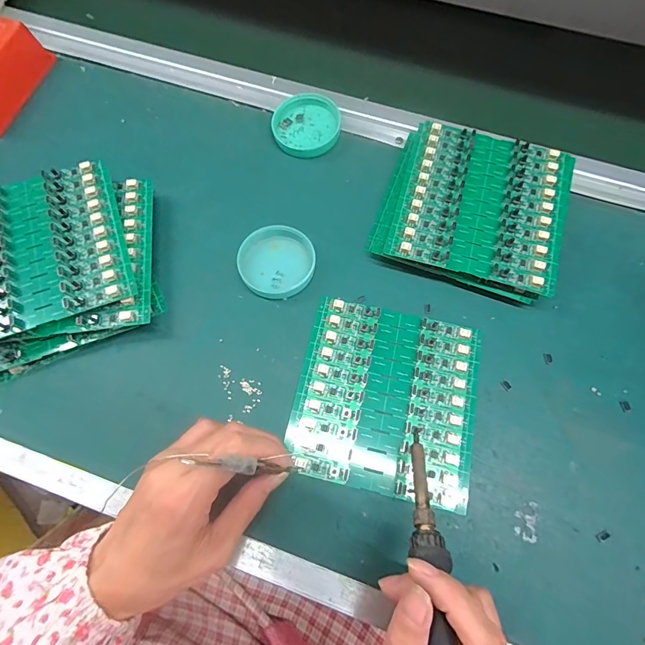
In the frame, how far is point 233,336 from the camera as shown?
0.318 metres

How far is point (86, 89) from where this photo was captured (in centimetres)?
41.5

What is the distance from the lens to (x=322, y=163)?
15.11 inches

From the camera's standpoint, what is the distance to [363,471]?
11.11 inches

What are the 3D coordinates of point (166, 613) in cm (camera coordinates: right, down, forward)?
(-14.7, 27.3, 36.8)

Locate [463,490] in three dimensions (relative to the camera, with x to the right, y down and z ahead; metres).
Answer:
(0.100, 0.119, 0.278)

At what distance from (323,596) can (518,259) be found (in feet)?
0.928

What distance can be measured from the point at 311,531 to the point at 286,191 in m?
0.284

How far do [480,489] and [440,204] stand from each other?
0.226 metres

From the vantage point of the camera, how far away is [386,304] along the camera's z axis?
12.92 inches

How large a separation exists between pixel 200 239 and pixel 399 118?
0.761ft

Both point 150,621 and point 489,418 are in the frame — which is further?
point 150,621

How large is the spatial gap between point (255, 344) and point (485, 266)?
19.5 centimetres

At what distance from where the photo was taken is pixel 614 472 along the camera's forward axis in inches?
11.23

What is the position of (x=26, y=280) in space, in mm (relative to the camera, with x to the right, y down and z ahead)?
(-229, -33, 302)

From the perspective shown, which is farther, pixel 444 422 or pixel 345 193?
pixel 345 193

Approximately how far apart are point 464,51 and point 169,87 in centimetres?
42.1

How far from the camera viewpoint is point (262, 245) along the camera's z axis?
34.3cm

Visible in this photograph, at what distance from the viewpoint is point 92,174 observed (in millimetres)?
334

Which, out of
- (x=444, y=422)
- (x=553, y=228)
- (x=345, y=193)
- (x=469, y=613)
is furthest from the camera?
(x=345, y=193)

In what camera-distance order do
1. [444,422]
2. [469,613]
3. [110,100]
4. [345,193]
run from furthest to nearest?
1. [110,100]
2. [345,193]
3. [444,422]
4. [469,613]

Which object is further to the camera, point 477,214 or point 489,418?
point 477,214

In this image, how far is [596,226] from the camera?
35.5cm
